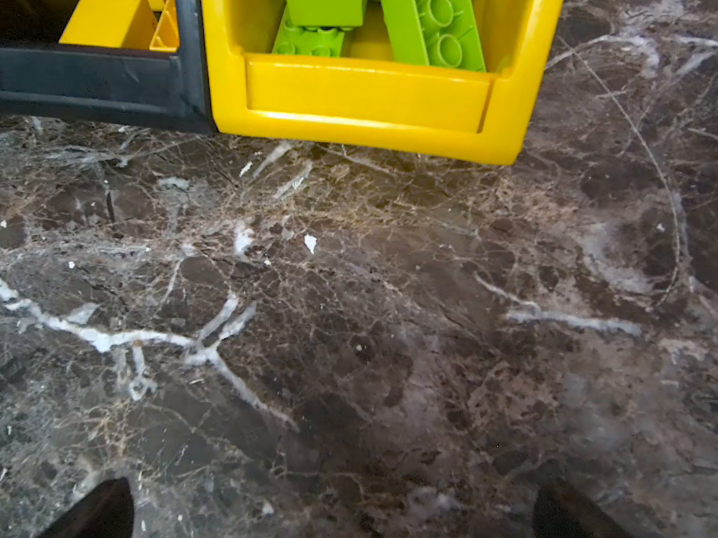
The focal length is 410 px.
depth reading for the point at (80,526) (inches) = 2.9
farthest of the point at (135,164) and the point at (472,343) = point at (135,164)
the point at (45,300) minus the point at (163,476) depth (inches) = 1.0
the point at (293,432) distance from viewpoint (inches) = 5.9
distance the point at (293,432) to the point at (472,343) (inches) = 2.9
the point at (45,300) / the point at (135,164) distance (inches) = 2.8
measured depth of the point at (314,458) (inches) = 5.8
